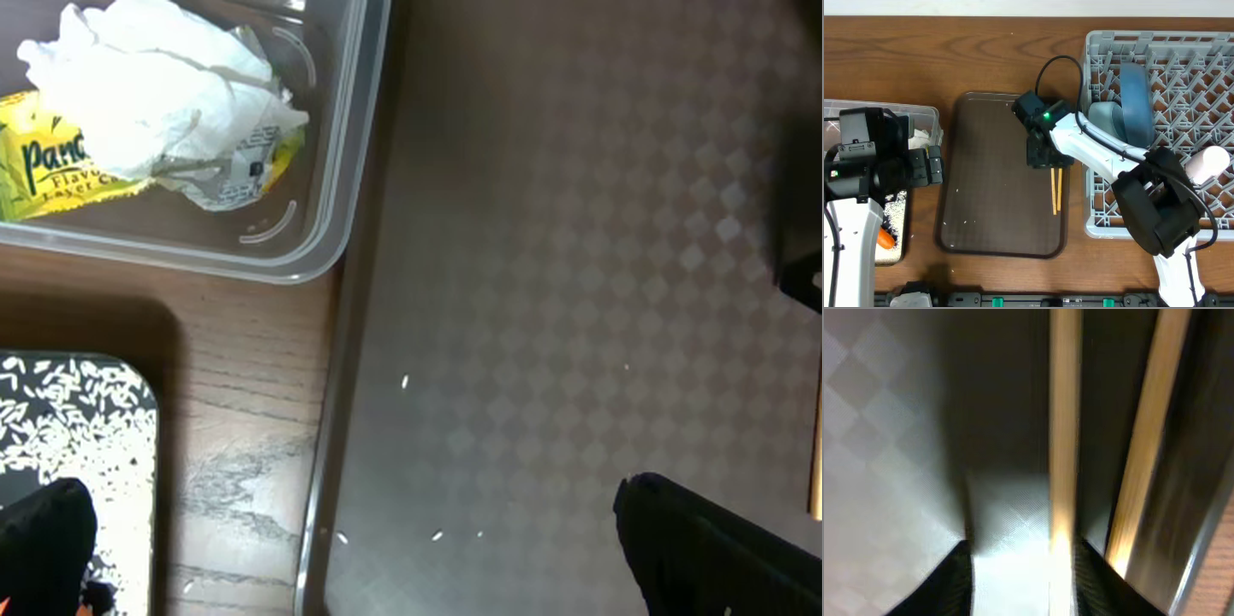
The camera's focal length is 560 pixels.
1. Say whether the arm needs to shift left or right to align with the tissue seen at (177, 86).
Left
2. Tell me if the yellow-green wrapper seen at (38, 158) is further right than the fingers.
No
3. How far in the gripper's pointing direction does the tissue seen at (177, 86) lie beyond the fingertips? In inches, please.
6.2 inches
4. In the image seen by the wrist camera, must the arm shift upward or downward to aim at the tissue seen at (177, 86)?
Up
5. Can you tell how far the yellow-green wrapper seen at (38, 158) is from the camera? In inches, please.
9.2 inches
